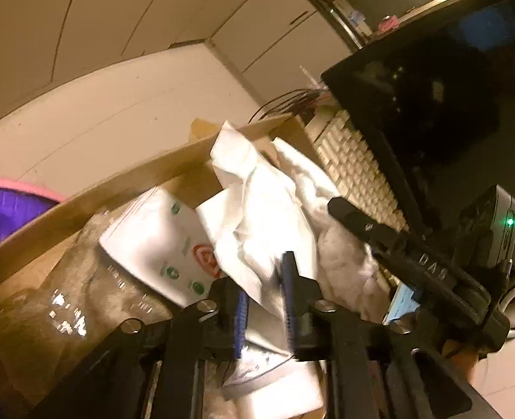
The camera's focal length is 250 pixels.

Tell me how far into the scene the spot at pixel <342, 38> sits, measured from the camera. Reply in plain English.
Its depth is about 1.073 m.
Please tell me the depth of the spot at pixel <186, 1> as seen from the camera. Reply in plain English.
The camera is 0.748 m from the spot at pixel <186, 1>.
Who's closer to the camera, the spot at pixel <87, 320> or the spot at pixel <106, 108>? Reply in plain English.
That's the spot at pixel <87, 320>.
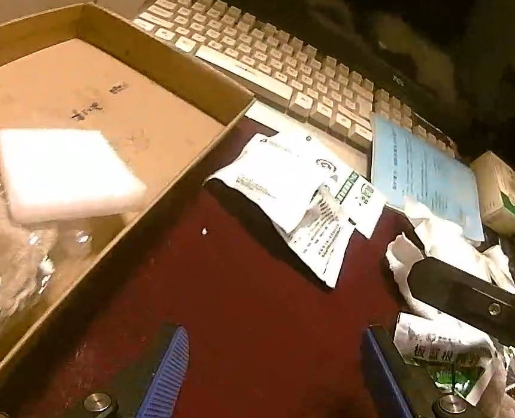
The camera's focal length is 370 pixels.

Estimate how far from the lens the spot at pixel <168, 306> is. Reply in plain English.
The spot at pixel <168, 306> sits about 0.197 m away.
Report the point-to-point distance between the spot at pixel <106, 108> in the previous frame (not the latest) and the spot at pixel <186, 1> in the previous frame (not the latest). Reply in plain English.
Roughly 0.563 m.
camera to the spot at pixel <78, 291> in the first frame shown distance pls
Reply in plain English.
Its depth is about 0.096 m.
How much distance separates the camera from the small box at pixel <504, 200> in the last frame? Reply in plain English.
That's 0.412 m.
